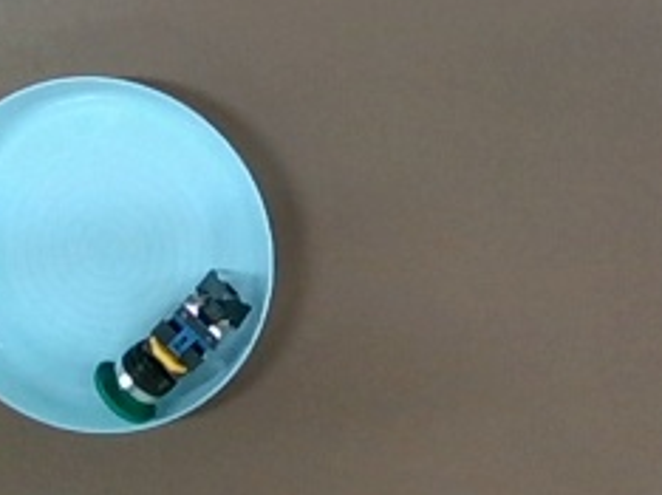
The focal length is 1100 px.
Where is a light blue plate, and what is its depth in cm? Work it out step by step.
Position in the image: (89, 196)
Edges: (97, 77), (97, 431)
Size in pixels = 431 - 77 = 354 px
Actual size ~ 18.2 cm
Depth = focal length * actual size / size in pixels = 1100 * 18.2 / 354 = 56.6 cm
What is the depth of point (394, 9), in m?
0.552
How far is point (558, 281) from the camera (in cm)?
55.8
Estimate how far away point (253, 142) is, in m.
0.563
